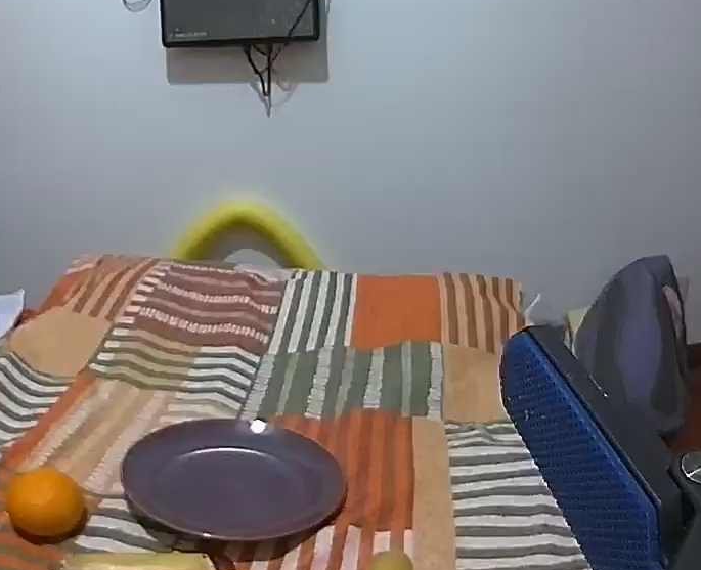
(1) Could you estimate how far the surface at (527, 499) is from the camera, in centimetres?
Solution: 52.3 centimetres.
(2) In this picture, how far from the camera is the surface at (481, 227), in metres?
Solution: 1.645 metres.
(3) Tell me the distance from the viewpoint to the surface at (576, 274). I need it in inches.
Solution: 66.7 inches.
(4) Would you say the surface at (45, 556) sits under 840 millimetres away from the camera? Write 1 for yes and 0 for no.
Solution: 1
